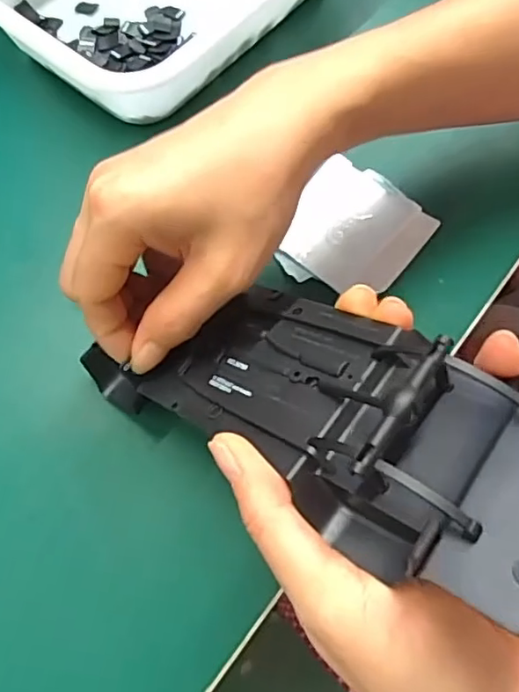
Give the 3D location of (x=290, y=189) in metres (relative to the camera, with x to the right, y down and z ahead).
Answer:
(0.011, -0.057, 0.202)

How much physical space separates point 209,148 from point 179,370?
0.296ft

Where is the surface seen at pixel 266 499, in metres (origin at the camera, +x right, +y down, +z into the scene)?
(0.001, 0.045, 0.180)

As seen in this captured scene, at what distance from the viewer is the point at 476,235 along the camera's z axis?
317 mm

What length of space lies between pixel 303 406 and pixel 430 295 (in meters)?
0.13

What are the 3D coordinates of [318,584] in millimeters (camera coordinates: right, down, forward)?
(15, 64, 170)

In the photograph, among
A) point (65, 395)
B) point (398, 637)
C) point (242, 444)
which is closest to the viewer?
point (398, 637)

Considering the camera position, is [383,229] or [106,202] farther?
[383,229]

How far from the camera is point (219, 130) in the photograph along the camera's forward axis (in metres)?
0.19

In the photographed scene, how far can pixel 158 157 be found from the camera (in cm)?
19.3

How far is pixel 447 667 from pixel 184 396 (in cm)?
11.3

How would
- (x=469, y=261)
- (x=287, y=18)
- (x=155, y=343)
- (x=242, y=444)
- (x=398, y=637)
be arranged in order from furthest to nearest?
(x=287, y=18) → (x=469, y=261) → (x=155, y=343) → (x=242, y=444) → (x=398, y=637)

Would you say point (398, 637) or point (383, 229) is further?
point (383, 229)

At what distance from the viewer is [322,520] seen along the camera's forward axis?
0.19 meters

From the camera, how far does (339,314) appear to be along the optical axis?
0.22 m

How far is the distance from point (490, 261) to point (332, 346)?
0.469ft

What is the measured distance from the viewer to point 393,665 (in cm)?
16.4

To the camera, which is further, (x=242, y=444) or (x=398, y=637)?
(x=242, y=444)

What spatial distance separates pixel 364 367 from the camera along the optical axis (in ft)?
0.67

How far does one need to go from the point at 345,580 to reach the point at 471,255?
7.92 inches

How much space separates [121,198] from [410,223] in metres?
0.18

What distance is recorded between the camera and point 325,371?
208 millimetres

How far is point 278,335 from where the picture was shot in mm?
227
